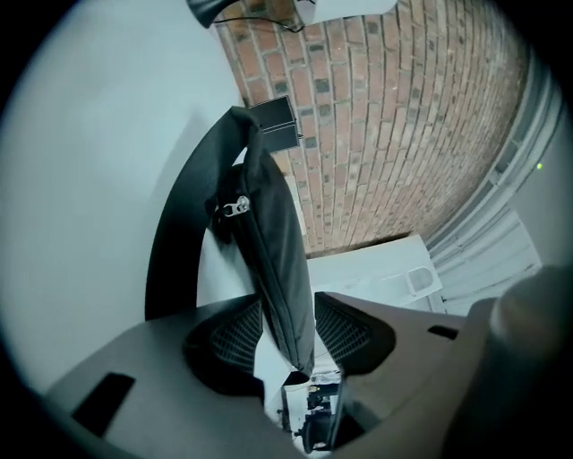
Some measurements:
[request] What depth does the camera see the point at (x=339, y=194) at? Tell me briefly.
[reply] Close to 644 mm.
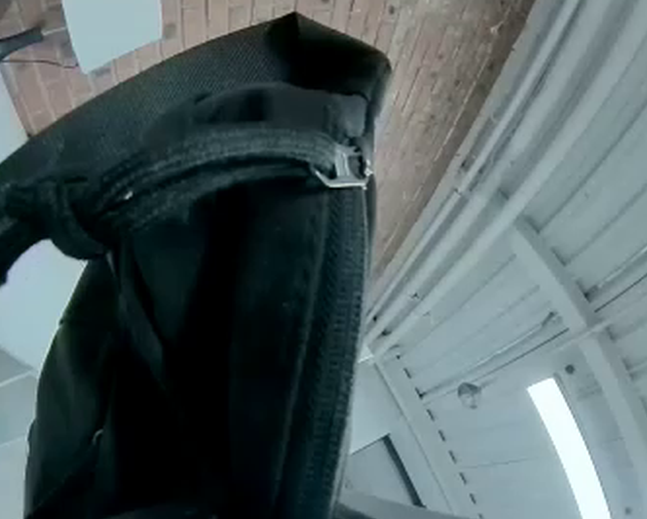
[request] What depth does the camera see the point at (x=531, y=320) at? Tell me briefly.
[reply] Close to 1740 mm.
